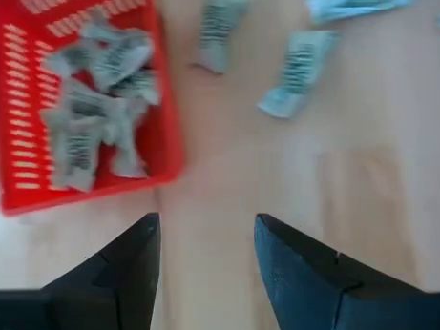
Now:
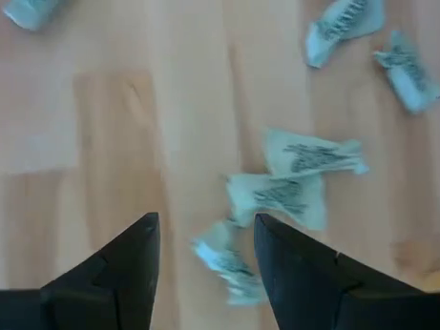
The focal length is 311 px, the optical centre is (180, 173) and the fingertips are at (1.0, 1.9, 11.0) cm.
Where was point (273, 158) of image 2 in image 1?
out of view
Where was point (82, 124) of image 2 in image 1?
[325, 194]
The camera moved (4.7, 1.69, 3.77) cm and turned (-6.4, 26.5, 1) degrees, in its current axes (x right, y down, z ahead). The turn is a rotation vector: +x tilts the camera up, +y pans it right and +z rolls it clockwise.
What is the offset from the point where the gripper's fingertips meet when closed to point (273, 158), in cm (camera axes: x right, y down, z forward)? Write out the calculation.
Match in image 1: out of view, so can't triangulate
Depth by eye ≈ 17.7 cm
Right of the camera = (x - centre x) · depth / focal length = (273 - 180) · 17.7 / 311 = 5.3 cm
Down from the camera = (y - centre y) · depth / focal length = (158 - 173) · 17.7 / 311 = -0.9 cm
Offset = (right, down, depth) - fingertips = (5.3, -0.9, 17.7) - (1.0, 1.9, 11.0) = (4.3, -2.8, 6.7) cm
Between the fingers? no
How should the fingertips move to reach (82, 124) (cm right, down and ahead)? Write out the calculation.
Match in image 1: (325, 194)
Lens distortion: small
With the camera's turn undone = (325, 194) rotated by (6.4, -26.5, -1) degrees = (172, 157)
Disparity in x = 172 - 82 = 90 px
Pixels from centre = 172 - 180 = -8 px
Depth = (focal length · move right - pixels from centre · move ahead) / disparity = (311 · 4.7 - (-8) · 3.77) / 90 = (1461.7 - (-30.16)) / 90 = 1491.86 / 90 = 16.6 cm
Right of the camera = (x - centre x) · depth / focal length = (82 - 180) · 16.6 / 311 = -5.2 cm
Down from the camera = (y - centre y) · depth / focal length = (124 - 173) · 16.6 / 311 = -2.6 cm
Offset = (right, down, depth) - fingertips = (-5.2, -2.6, 16.6) - (1.0, 1.9, 11.0) = (-6.2, -4.5, 5.6) cm
Between the fingers? no
